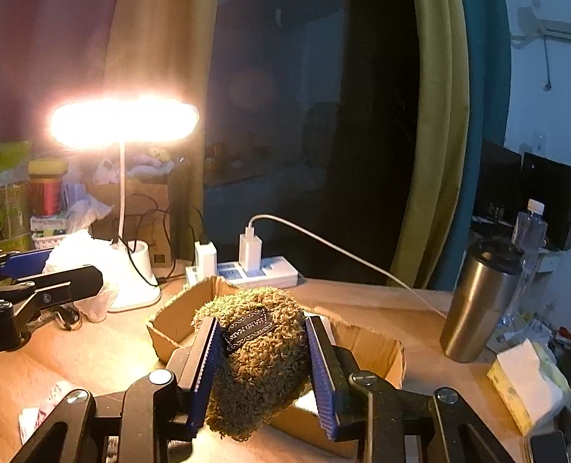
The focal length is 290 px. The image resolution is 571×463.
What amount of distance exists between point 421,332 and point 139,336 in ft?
1.375

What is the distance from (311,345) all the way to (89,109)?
0.268 metres

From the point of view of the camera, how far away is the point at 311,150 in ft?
2.895

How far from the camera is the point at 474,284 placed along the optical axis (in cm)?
30.1

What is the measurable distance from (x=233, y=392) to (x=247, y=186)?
0.783m

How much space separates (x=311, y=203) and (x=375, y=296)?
0.493 metres

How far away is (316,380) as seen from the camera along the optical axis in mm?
89

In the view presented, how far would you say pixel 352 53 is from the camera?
0.851 m

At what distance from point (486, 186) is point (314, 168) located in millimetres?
973

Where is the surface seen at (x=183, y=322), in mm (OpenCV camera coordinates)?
(-128, 115, 331)

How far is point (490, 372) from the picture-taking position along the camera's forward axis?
0.283 metres

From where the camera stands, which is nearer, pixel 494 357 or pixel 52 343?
pixel 52 343

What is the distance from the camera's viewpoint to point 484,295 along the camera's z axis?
28.9 cm

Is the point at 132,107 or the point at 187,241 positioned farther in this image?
the point at 187,241

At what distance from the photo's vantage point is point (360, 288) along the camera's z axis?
0.513 m

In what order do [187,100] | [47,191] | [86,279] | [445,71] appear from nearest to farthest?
1. [86,279]
2. [47,191]
3. [187,100]
4. [445,71]

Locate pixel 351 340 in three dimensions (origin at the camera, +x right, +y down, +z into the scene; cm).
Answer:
(7.7, 12.3, 30.3)

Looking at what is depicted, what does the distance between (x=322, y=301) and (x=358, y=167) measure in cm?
59.5

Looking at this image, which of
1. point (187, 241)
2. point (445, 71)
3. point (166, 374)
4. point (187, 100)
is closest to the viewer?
point (166, 374)

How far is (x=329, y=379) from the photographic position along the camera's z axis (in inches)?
3.12

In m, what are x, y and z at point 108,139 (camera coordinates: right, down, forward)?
(-0.181, -0.100, 0.245)

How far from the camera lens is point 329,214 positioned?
3.146 feet

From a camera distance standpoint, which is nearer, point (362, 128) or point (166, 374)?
point (166, 374)
